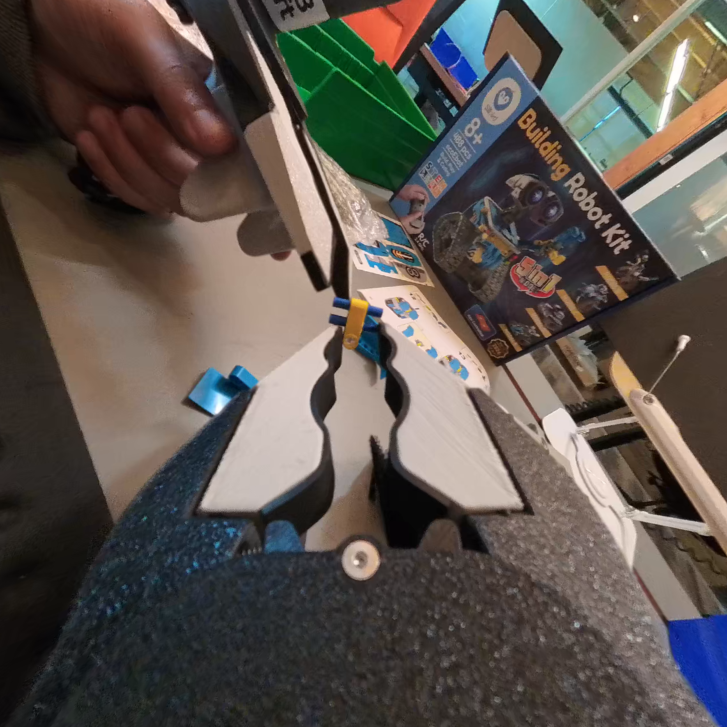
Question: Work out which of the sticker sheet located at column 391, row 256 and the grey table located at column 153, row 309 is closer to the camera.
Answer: grey table

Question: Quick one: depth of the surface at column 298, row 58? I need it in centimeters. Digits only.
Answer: 46.1

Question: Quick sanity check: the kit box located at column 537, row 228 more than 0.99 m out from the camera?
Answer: No.

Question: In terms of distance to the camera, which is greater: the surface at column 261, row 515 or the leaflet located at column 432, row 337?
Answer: leaflet located at column 432, row 337

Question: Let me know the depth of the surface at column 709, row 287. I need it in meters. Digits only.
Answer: 0.386

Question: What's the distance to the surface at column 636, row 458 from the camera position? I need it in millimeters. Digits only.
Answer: 2953

